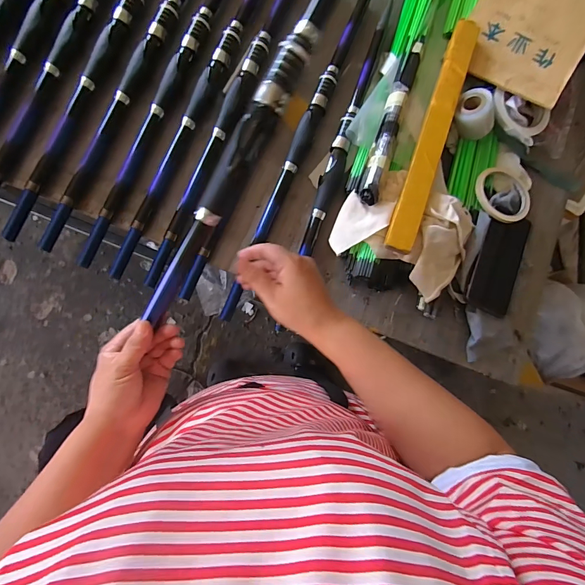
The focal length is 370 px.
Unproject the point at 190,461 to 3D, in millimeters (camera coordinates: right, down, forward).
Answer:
(-63, 103, 223)

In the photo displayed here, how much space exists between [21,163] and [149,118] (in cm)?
18.7

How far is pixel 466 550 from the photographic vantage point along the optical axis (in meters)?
0.196

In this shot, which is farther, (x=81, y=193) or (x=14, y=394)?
(x=14, y=394)

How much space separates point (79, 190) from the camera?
0.515 m

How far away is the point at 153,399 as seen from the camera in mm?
378

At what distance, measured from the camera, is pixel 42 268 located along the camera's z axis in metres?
1.263

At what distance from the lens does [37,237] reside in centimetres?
121.7

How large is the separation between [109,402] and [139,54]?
498mm

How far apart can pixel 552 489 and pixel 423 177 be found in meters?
0.388

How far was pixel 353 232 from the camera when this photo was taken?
527 millimetres

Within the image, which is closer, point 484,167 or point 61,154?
point 61,154

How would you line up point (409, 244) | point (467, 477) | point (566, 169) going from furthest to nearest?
point (566, 169) > point (409, 244) > point (467, 477)

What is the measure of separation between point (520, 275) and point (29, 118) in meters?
0.768

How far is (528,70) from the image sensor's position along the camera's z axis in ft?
1.905

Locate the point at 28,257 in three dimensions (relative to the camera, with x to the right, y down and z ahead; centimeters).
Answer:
(-89.8, -12.0, 124.3)

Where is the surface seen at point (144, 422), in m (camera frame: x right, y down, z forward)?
(-0.149, 0.131, 0.369)

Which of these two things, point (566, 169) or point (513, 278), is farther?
point (566, 169)

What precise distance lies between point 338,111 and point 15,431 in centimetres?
141.3

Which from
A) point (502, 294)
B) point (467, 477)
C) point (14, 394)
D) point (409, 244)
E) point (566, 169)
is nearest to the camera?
point (467, 477)

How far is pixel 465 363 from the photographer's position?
0.567 m

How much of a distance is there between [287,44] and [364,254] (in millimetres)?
285

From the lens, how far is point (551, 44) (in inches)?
22.92
